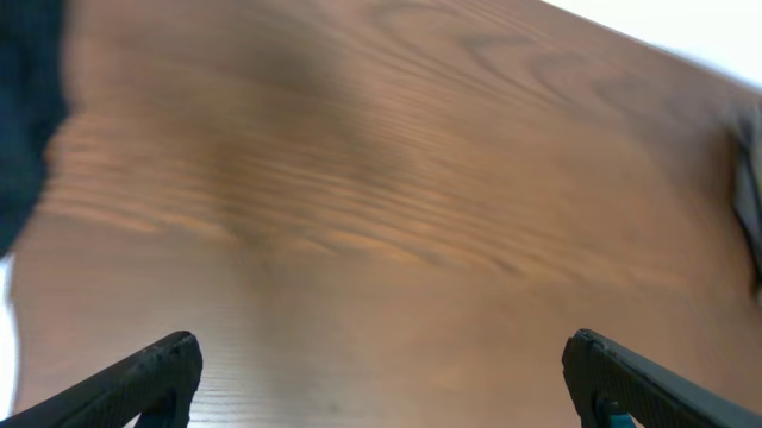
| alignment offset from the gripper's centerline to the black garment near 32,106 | 0.25m left, 0.02m up |
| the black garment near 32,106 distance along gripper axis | 0.21m |
